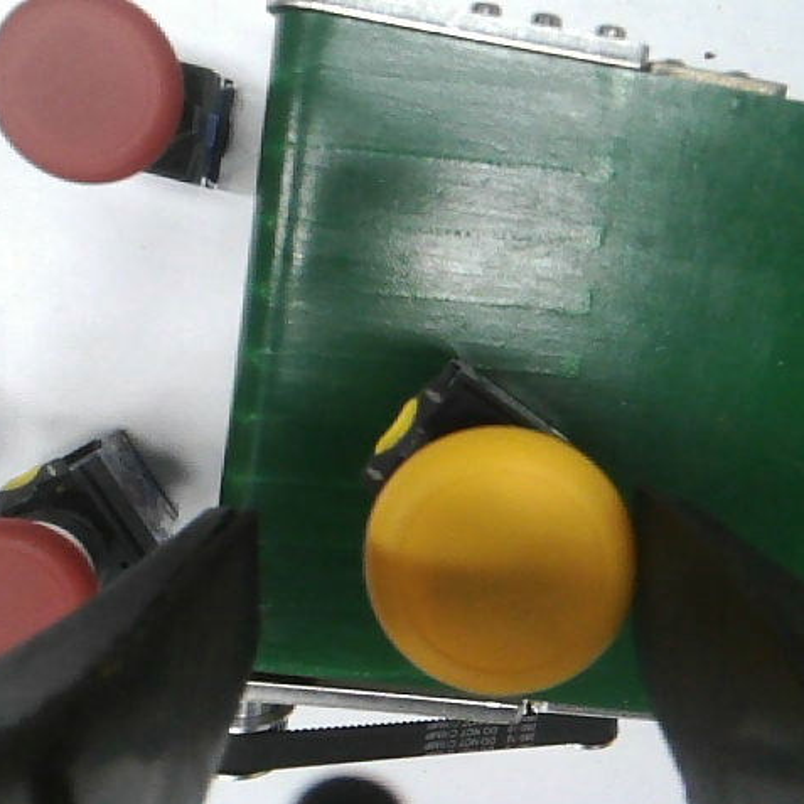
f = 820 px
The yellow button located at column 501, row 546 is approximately 4.0 cm in width.
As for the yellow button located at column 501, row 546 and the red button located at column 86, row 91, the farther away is the red button.
